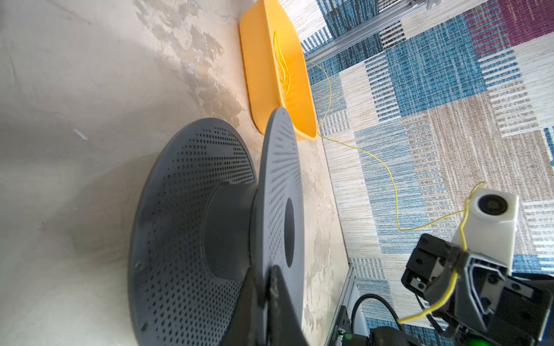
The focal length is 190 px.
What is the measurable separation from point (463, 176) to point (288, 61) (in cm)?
56.8

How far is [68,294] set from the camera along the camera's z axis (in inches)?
4.60

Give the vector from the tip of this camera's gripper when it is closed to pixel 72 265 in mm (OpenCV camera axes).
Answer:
(-120, 7, 27)

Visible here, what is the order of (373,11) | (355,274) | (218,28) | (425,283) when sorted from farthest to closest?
(355,274), (373,11), (218,28), (425,283)

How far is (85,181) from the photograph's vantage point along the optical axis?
0.134m

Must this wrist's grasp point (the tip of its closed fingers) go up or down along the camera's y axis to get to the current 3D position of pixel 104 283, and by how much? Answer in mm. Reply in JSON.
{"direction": "down", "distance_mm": 24}

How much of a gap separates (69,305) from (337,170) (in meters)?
0.725

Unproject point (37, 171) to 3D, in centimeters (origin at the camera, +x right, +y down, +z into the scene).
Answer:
(-13.8, 0.3, 11.6)

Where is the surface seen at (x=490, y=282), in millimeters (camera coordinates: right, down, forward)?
(218, 105, 188)

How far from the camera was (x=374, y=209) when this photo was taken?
2.175 feet

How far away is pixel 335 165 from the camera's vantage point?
73.0cm

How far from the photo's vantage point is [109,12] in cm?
16.9

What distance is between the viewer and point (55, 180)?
0.400ft

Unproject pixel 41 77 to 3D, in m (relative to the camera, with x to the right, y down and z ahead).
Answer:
(-0.146, -0.055, 0.126)

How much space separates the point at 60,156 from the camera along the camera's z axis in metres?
0.126

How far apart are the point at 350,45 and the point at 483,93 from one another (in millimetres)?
394

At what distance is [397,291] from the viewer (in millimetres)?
634

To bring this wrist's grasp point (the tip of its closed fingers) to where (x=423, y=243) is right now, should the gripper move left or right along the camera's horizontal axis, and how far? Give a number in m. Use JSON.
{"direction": "right", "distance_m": 0.196}

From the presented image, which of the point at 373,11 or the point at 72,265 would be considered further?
the point at 373,11

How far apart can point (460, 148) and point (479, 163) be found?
53 millimetres

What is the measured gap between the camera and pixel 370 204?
2.200 feet

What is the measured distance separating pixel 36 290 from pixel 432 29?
88.7 cm

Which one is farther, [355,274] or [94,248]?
[355,274]

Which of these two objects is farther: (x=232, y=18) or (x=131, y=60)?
(x=232, y=18)

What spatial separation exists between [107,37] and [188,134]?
0.122 metres

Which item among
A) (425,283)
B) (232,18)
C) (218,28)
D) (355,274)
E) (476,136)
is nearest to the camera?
(425,283)

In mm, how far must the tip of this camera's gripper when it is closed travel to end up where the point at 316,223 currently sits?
417
